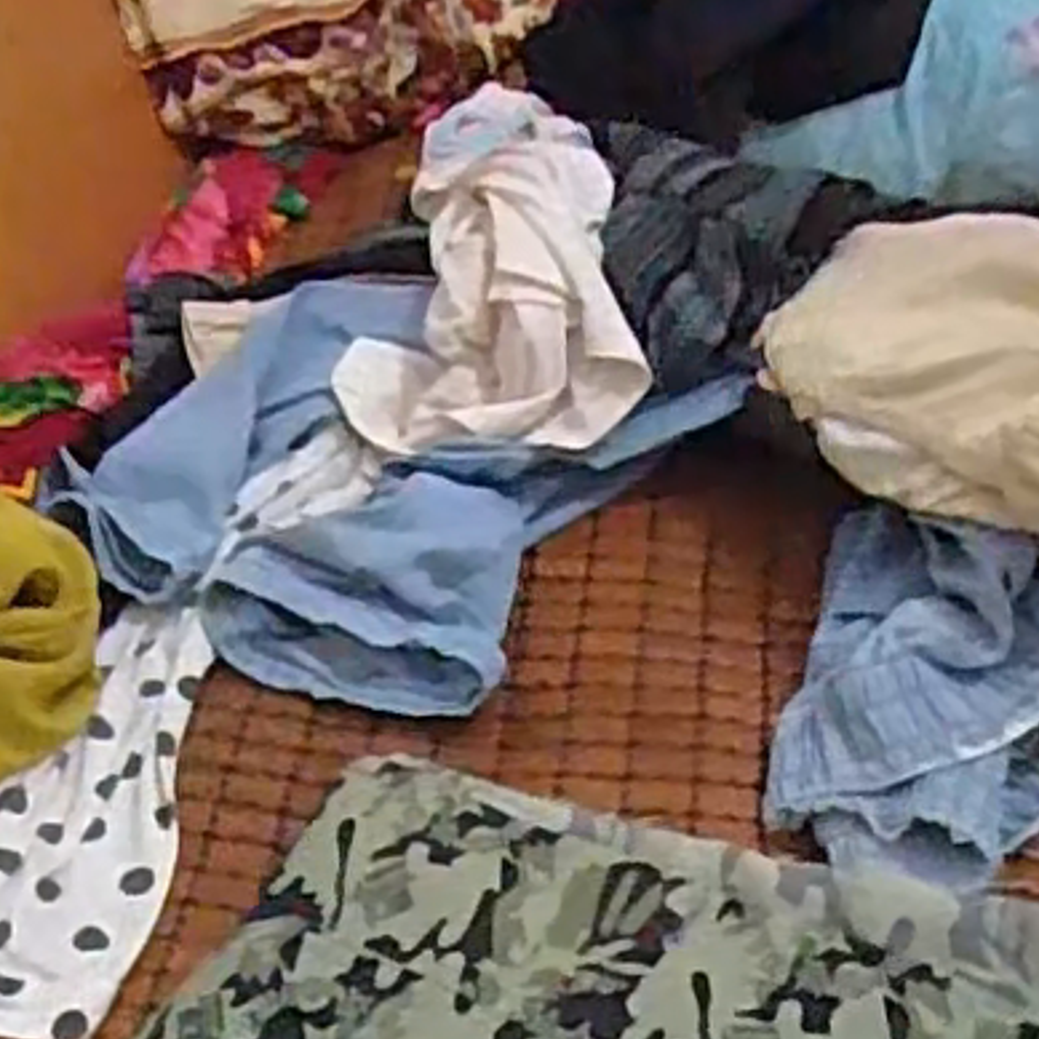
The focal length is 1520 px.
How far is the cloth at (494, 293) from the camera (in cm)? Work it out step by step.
Edge pixels: (494, 84), (494, 446)
True span ≈ 19.7 cm
Span in the image = 446 - 84 = 362 px
Distance from the camera = focal length * true span / span in the image = 1520 * 19.7 / 362 = 82.7 cm
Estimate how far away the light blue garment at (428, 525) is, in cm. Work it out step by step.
Edge pixels: (48, 502), (743, 383)
True span ≈ 34.2 cm
Span in the image = sqrt((743 - 48)^2 + (502 - 383)^2) = 705 px
Distance from the camera = focal length * true span / span in the image = 1520 * 34.2 / 705 = 73.7 cm
